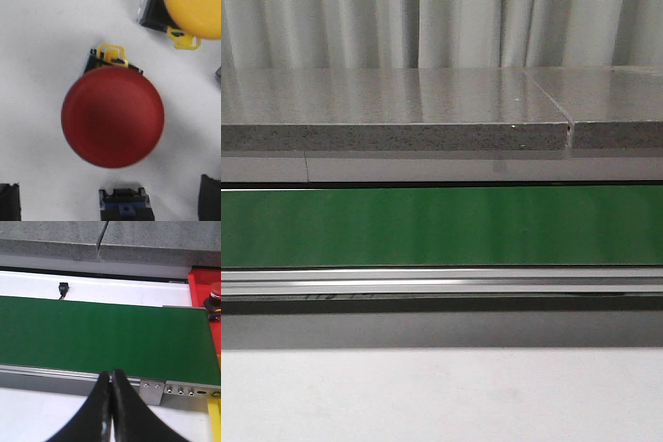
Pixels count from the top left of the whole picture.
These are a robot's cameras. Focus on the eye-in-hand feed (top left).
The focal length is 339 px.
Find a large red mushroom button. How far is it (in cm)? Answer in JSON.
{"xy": [113, 115], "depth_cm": 12.4}
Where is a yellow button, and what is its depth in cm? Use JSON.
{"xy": [217, 1], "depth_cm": 11.7}
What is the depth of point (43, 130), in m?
0.202
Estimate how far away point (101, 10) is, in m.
0.186
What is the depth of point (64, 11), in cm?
18.5
